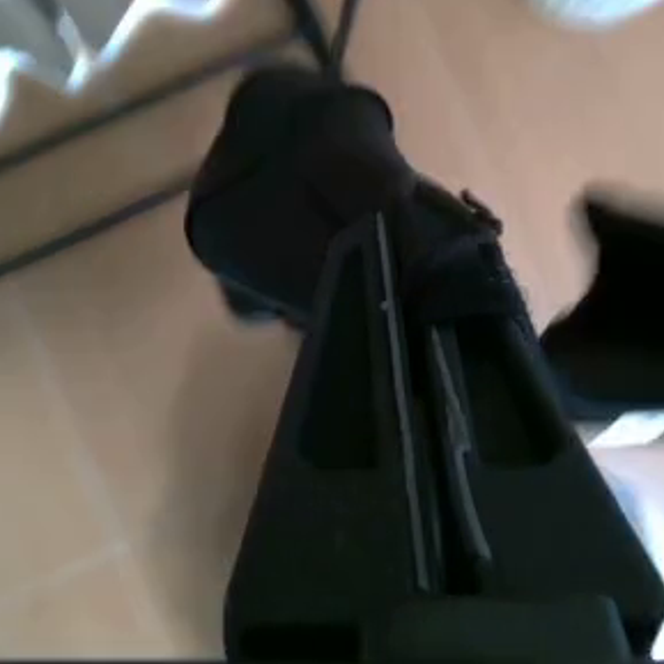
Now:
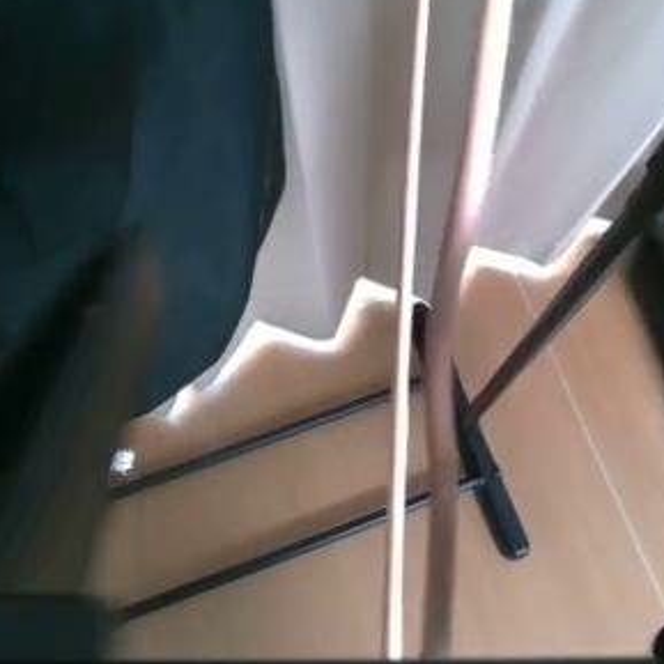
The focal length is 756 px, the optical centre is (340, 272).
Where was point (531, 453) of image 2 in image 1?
[392, 94]
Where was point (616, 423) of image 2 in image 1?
[465, 64]
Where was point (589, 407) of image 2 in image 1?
[442, 52]
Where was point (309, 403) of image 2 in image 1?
[193, 62]
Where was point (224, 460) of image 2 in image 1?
[123, 117]
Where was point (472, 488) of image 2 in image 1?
hidden
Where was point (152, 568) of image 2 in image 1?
[73, 211]
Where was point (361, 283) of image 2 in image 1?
out of view
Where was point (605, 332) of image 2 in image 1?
out of view
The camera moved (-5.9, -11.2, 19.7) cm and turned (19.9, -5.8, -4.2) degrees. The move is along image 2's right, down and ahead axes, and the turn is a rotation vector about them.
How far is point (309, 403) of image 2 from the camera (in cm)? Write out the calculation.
Match in image 1: (193, 62)
Lens distortion: small
Corrected for the turn = (193, 62) rotated by (-19.9, 5.8, 4.2) degrees = (281, 324)
Parallax in y = 324 - 403 = -79 px
Pixels from centre = 324 - 272 = 52 px
Depth = (focal length × move down - pixels from centre × move ahead) / parallax = (756 × (-11.2) - 52 × 19.7) / (-79) = (-8467.2 - 1024.4) / (-79) = -9491.6 / (-79) = 120.1 cm
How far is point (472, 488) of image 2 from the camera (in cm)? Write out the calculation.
Match in image 1: hidden, so can't triangulate
Depth ≈ 112.3 cm
